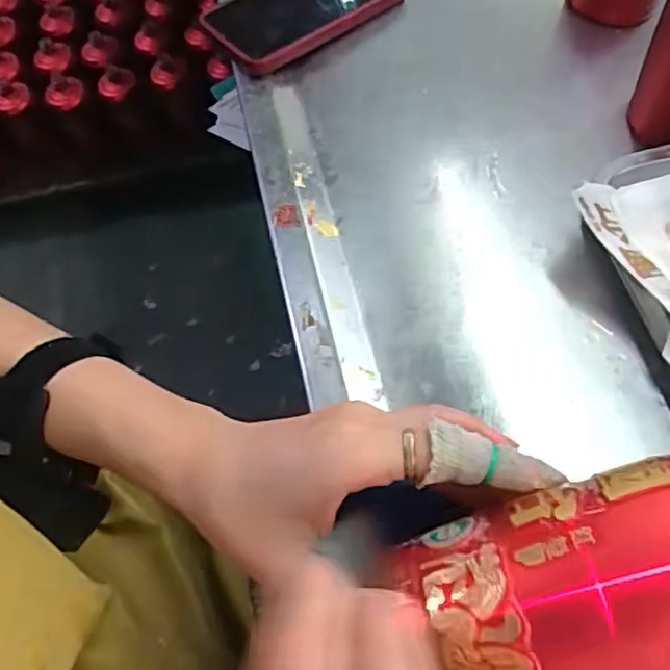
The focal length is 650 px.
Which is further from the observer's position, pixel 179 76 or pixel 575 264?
pixel 179 76

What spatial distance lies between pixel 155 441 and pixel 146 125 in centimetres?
102.4

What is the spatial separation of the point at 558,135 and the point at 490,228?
9.7 cm

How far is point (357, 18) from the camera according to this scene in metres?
0.530

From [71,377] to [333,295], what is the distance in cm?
16.2

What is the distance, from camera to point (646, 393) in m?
0.369

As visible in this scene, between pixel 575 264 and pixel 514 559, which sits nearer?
pixel 514 559

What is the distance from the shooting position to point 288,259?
42.8 cm

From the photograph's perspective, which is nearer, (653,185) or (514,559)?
(514,559)

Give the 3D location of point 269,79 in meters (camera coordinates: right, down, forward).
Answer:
(-0.049, -0.202, 0.512)

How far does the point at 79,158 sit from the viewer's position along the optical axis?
4.093ft

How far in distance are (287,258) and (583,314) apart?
19.3 cm

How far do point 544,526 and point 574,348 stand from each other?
19.0 cm

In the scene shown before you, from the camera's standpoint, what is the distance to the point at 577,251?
0.412 m

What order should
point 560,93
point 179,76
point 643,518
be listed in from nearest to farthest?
point 643,518 < point 560,93 < point 179,76

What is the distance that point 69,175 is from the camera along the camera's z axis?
126.8 cm

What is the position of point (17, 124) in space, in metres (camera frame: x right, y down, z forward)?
(-0.573, -0.388, 1.226)

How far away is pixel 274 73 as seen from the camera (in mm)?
510

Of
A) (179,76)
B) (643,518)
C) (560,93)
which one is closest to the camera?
(643,518)

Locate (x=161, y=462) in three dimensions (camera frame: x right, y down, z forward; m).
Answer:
(-0.075, 0.056, 0.296)

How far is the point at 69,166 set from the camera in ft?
4.126

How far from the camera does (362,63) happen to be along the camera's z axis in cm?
53.2

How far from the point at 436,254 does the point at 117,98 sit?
96.3 centimetres
